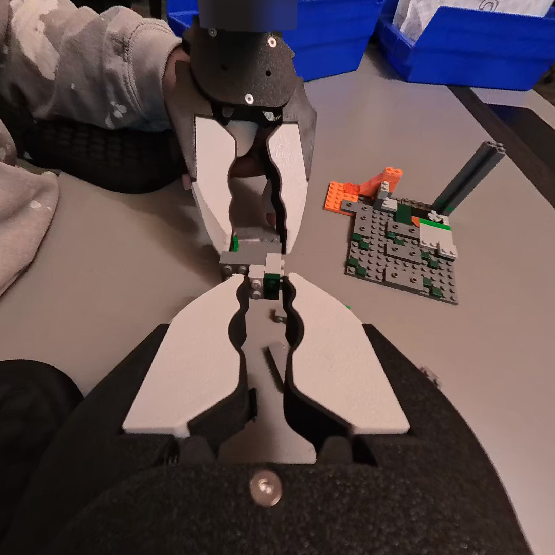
Query: What distance separates the tall dark column at [469, 177] from the camera? Measure in meters.
Result: Around 0.277 meters
Query: More than 0.3 meters between the camera and point [307, 124]? Answer yes or no.
Result: No
Query: what is distance of the grey studded baseplate at [402, 262] to the camera
Measure in meters.
Result: Around 0.258 meters
Query: Point [426, 204] closer than 0.6 meters to the lens? Answer yes or no.
Result: Yes
Query: Between point [203, 202] and point [324, 410], what's closest to the camera?
Result: Point [324, 410]
Query: I need to know which is nearer the camera, point [451, 9] or point [204, 91].
Result: Point [204, 91]
Query: Could you estimate how far point [348, 426] is from the camera? Measure in meters.
Result: Around 0.062 meters
Query: Calculate the distance from the tall dark column at [469, 177] to point [204, 91]. Measure in meters.
Result: Around 0.249 meters
